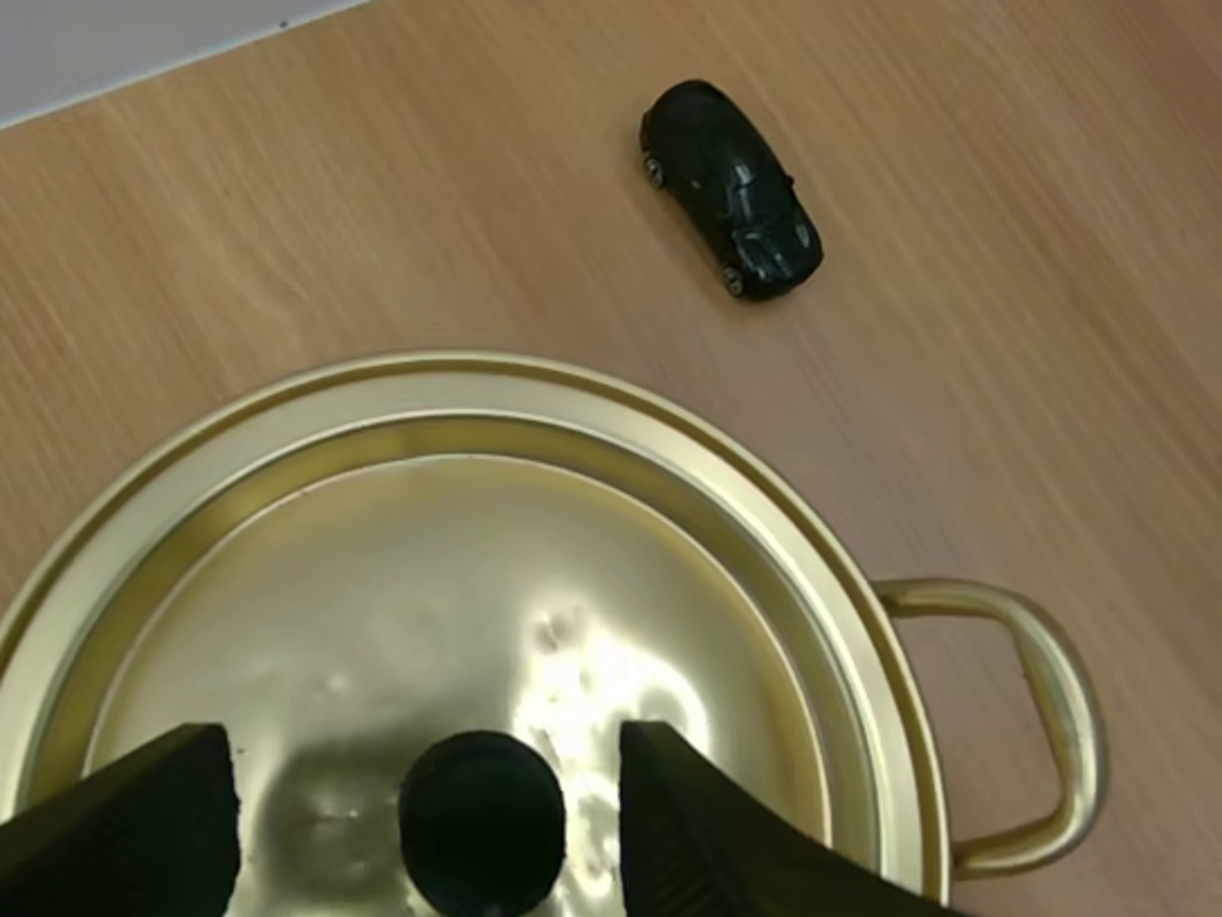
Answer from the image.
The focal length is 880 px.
Input: I'm curious how wide the car near (706, 151) is. (in cm)
Output: 3.0 centimetres
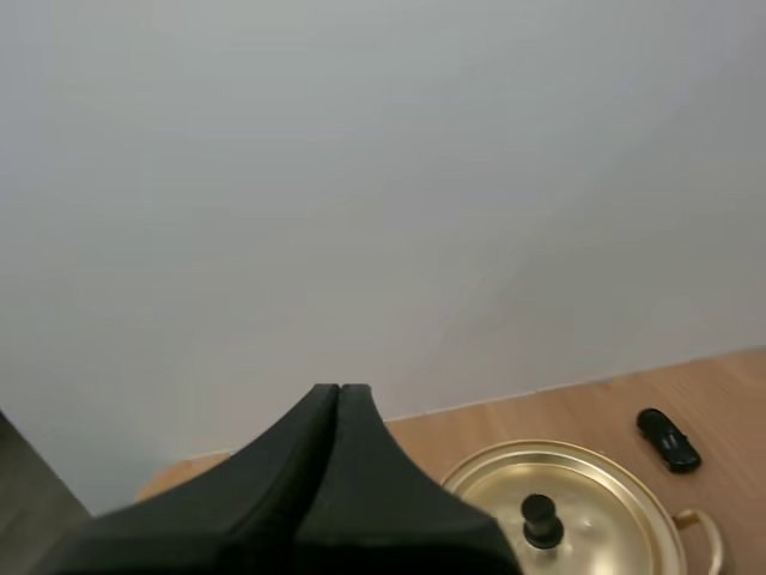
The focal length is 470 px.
Input: I'm curious how wide the black knob near (543, 527) is. (in cm)
Output: 2.2 centimetres
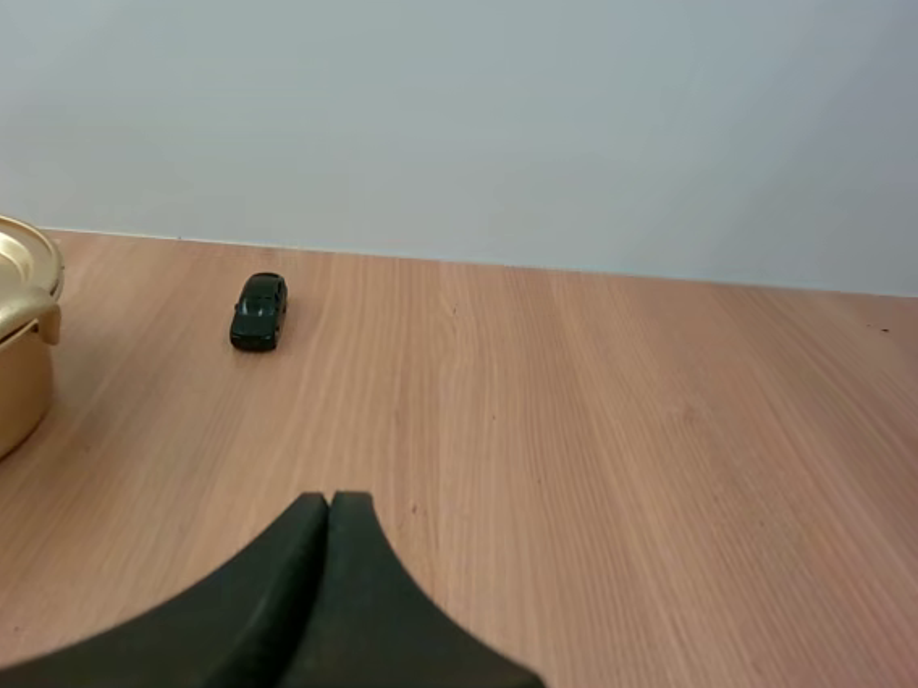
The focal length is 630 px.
Input: I'm curious how wide the black toy car near (262, 302) is. (in cm)
Output: 3.0 centimetres
